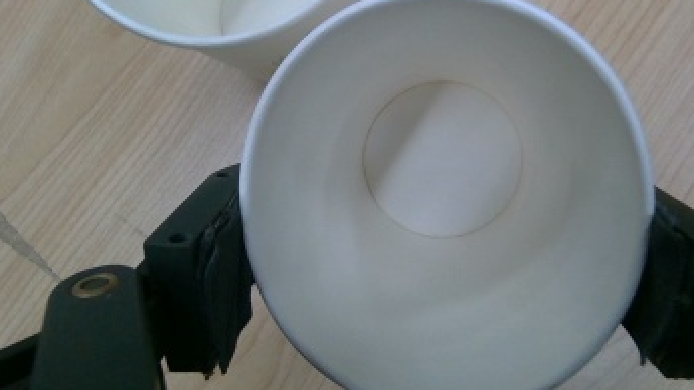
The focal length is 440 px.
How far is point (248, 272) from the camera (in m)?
0.086
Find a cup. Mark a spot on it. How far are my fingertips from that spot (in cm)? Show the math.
Where the fingertips would meet: pixel (413, 207), depth ≈ 11.2 cm
Cup: pixel (447, 177), depth ≈ 13.3 cm
Ahead = object depth - fingertip depth = 13.3 - 11.2 = 2.1 cm
Right of the fingertips ≈ 1.2 cm
Down from the fingertips ≈ -0.8 cm
Total distance = sqrt(ahead^2 + right^2 + down^2) = sqrt(2.1^2 + 1.2^2 + (-0.8)^2) = 2.5 cm
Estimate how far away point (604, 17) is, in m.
0.163
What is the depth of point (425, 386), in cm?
7.9
